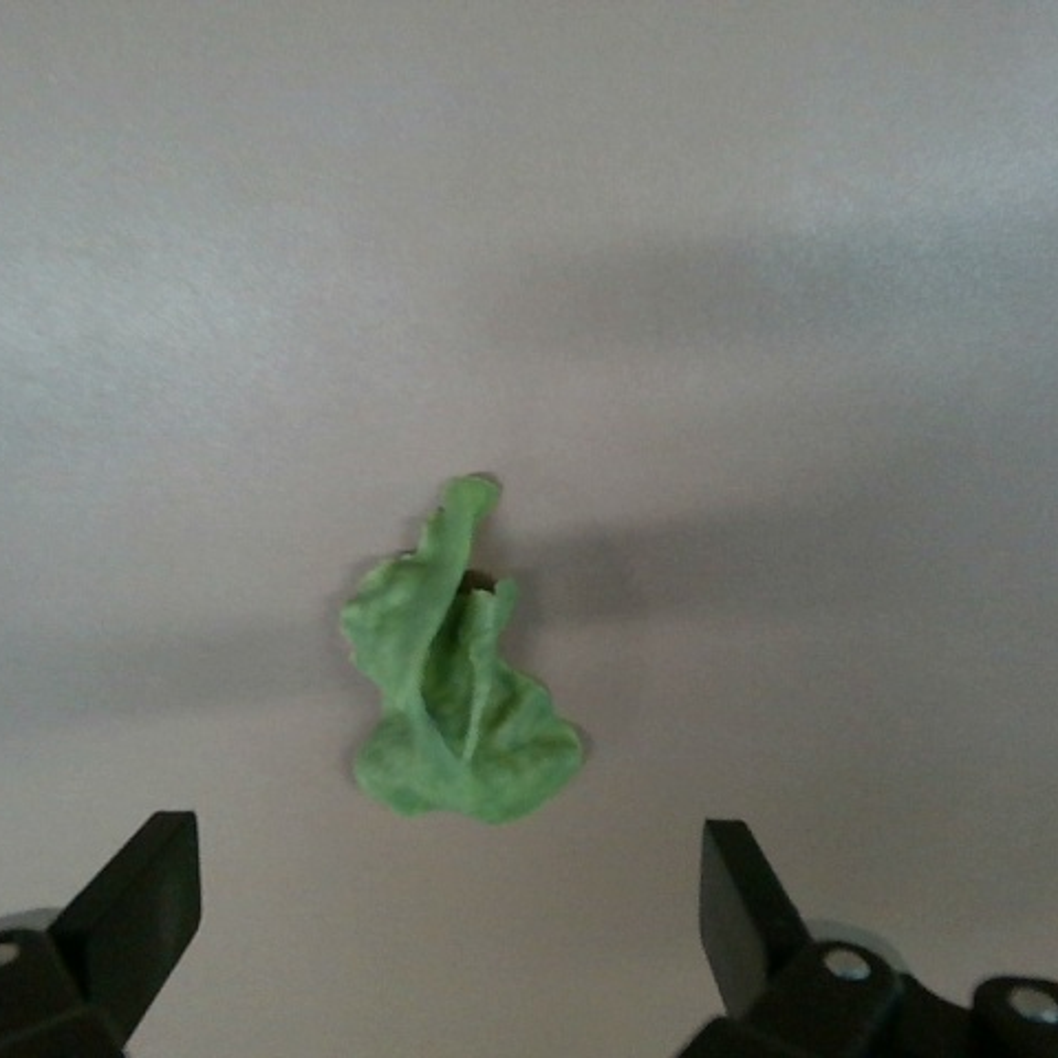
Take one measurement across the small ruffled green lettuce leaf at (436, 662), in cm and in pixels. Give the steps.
True size ≈ 9.2 cm
Endpoints: (402, 556), (488, 820)
Size in the image = √((488 - 402)² + (820 - 556)²) = 278 px
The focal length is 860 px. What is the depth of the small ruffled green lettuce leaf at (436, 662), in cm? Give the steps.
Depth = focal length · true size / size in the image = 860 · 9.2 / 278 = 28.5 cm
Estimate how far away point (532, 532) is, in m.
0.29
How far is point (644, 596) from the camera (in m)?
0.29
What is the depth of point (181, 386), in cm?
27.2
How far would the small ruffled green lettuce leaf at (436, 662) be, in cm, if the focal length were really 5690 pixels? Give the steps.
Depth = focal length · true size / size in the image = 5690 · 9.2 / 278 = 188.3 cm
